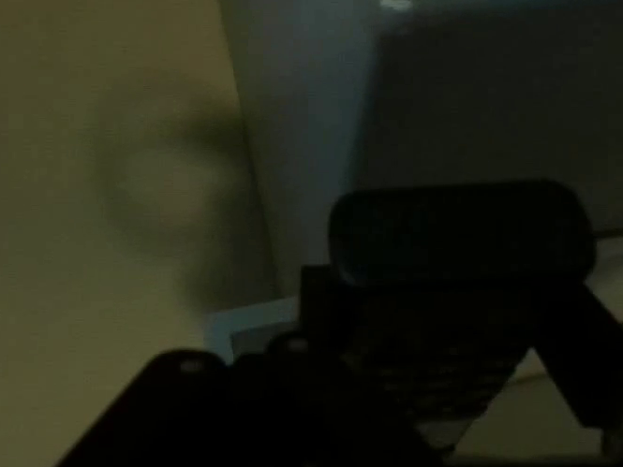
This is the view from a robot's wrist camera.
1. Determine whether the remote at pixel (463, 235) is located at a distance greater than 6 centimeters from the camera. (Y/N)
Y.
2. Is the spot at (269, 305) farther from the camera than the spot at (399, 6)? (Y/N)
Y.
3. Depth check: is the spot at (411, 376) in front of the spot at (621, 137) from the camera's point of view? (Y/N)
Y.
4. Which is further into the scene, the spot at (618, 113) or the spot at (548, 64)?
The spot at (618, 113) sits farther back.
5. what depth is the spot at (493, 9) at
Looks like 19.6 centimeters.
